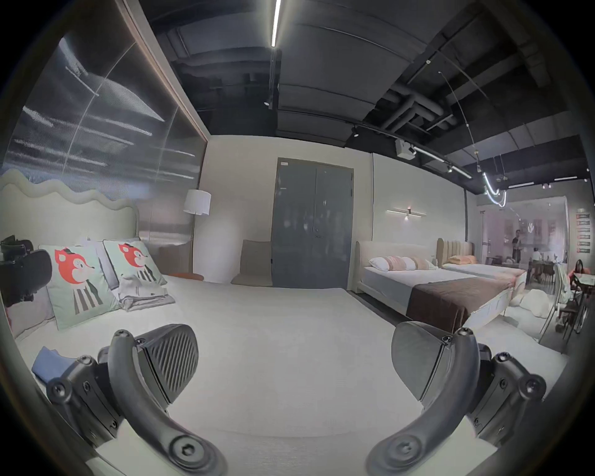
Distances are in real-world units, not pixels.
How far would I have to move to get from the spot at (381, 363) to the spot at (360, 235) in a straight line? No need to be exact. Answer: 2.9 m.
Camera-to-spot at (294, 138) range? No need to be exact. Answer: 2.9 m.
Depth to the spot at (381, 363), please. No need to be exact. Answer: 0.5 m.
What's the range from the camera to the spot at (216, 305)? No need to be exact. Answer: 0.9 m.
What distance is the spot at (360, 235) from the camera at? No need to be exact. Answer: 3.2 m.
